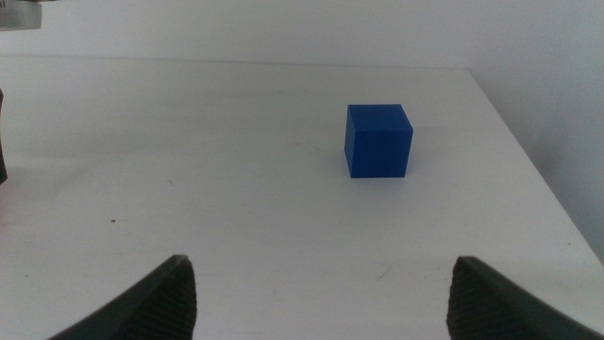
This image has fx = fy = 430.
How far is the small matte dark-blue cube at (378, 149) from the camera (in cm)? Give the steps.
True size: about 6.8 cm
Endpoints: (378, 105), (378, 177)
Size in pixels = 177 - 105 = 72 px
Distance = focal length * true size / size in pixels = 430 * 6.8 / 72 = 40.6 cm
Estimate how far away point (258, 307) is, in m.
0.28
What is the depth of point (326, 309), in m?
0.28
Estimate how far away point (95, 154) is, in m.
0.42
